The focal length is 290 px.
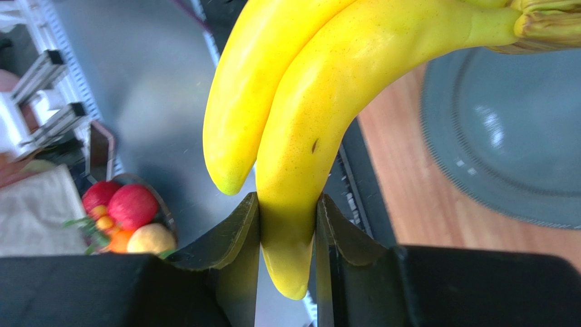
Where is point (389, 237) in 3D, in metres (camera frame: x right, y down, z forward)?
(0.126, 0.092, 0.358)

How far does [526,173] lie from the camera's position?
266 millimetres

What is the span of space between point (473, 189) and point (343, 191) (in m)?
0.139

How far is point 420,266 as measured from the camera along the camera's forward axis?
0.033m

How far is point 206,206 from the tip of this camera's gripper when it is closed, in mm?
384

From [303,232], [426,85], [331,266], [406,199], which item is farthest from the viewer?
[406,199]

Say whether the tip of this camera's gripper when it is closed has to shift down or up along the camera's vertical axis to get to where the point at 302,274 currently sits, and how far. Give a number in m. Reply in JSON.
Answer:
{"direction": "down", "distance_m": 0.039}

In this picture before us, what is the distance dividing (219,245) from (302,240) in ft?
0.212

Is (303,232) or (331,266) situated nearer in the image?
(331,266)

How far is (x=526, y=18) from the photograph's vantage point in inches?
4.17

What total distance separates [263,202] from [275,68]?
0.057 meters

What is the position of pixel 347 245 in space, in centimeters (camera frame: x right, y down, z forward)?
(1.6, 2.2, 7.9)

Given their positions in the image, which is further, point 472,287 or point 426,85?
point 426,85

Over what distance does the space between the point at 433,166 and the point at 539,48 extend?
201 millimetres

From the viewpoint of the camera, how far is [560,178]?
0.836ft

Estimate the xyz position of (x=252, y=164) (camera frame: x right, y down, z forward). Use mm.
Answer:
(-15, 1, 133)

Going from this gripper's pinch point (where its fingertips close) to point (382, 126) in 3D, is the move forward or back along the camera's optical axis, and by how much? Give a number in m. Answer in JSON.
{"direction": "forward", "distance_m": 0.171}

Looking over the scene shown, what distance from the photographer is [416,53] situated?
105mm

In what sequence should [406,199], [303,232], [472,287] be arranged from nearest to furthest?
[472,287]
[303,232]
[406,199]

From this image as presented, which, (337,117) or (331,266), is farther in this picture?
(337,117)

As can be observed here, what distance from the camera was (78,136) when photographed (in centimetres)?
65.0

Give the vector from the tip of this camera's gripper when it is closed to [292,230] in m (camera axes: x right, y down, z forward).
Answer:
(0.003, 0.014, -0.017)

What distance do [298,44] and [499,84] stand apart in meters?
0.236

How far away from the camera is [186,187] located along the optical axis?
51.4 centimetres

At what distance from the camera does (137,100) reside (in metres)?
0.510

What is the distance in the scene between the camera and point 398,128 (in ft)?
1.026

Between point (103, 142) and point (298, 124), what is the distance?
0.624 metres
